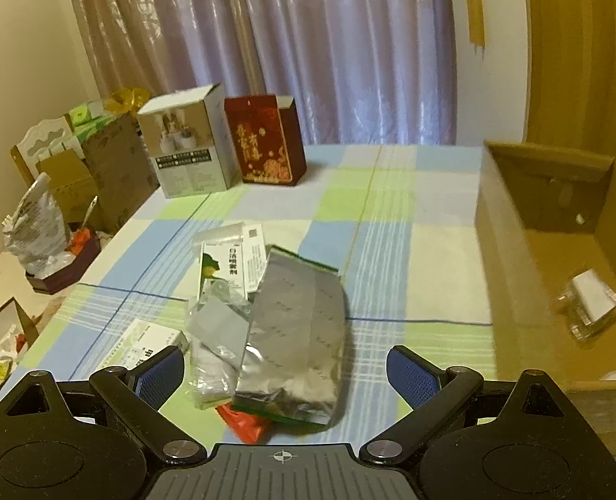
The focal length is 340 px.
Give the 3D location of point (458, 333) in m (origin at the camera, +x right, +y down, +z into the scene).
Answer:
(0.154, 0.083, 0.321)

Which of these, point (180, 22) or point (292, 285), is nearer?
point (292, 285)

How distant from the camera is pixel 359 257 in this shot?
432 mm

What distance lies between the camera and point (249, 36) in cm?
126.9

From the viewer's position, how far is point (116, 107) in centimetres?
126.9

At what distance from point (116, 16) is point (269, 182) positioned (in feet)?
5.193

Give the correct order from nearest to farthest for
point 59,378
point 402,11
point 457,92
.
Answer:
point 59,378 < point 402,11 < point 457,92

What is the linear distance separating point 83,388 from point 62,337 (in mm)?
423

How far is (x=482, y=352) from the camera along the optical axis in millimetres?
299

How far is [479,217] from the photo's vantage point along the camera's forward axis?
0.415m

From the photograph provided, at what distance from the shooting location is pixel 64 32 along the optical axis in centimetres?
129.8

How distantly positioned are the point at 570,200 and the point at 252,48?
4.458 feet

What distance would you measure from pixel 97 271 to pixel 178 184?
8.82 inches

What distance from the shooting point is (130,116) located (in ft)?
4.118

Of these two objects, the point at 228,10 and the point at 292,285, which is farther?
the point at 228,10

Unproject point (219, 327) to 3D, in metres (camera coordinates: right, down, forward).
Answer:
(-0.085, 0.075, 0.321)

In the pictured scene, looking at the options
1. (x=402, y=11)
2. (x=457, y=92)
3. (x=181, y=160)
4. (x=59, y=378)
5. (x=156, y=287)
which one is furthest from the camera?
(x=457, y=92)

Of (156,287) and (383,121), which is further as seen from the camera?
(383,121)

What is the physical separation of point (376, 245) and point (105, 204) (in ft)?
3.489

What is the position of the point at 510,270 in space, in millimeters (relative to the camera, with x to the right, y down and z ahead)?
(179, 16, 269)

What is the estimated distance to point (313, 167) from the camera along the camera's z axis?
65.0 cm

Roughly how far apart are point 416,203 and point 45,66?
1944 mm

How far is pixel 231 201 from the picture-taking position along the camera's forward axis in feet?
1.927
